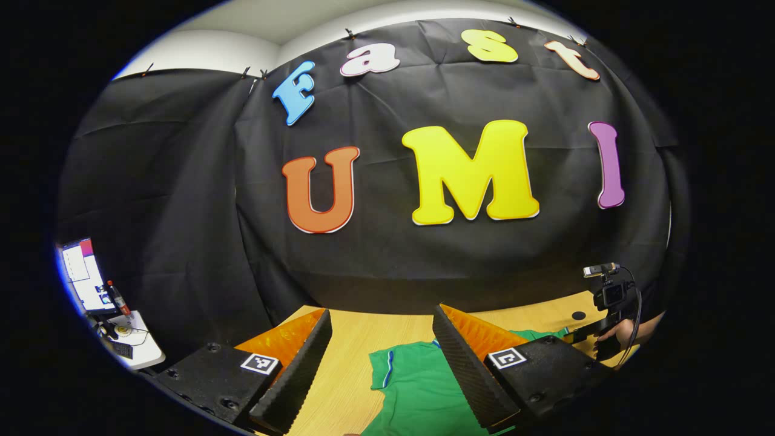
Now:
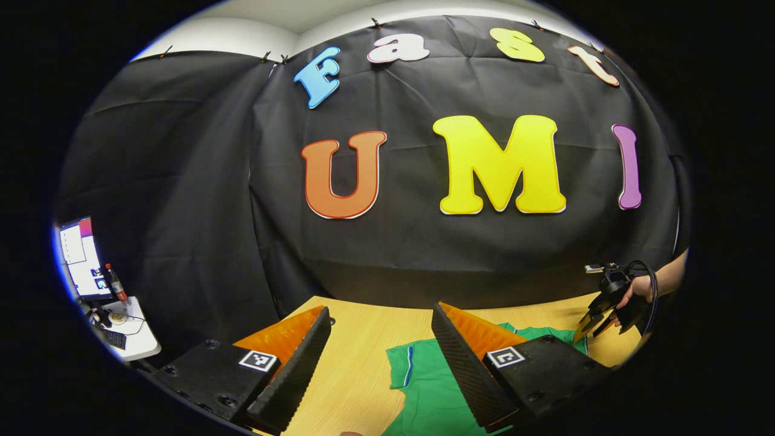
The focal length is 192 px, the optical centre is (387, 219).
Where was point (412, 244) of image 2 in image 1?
[388, 255]
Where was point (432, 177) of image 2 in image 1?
[404, 189]
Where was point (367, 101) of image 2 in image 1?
[340, 117]
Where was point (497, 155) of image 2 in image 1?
[466, 164]
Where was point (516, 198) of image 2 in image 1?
[486, 205]
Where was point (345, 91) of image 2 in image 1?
[320, 107]
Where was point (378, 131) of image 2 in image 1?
[352, 147]
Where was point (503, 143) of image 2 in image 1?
[472, 152]
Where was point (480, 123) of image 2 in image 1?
[448, 133]
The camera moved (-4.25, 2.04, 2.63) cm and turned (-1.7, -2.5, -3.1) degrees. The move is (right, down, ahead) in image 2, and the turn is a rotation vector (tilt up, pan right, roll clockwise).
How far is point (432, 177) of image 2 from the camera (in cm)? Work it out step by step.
In image 1: (404, 189)
Lens distortion: too large to triangulate
Depth by eye ≈ 43.7 cm
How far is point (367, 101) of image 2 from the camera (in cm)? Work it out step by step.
In image 1: (340, 117)
Lens distortion: too large to triangulate
Depth by eye ≈ 46.5 cm
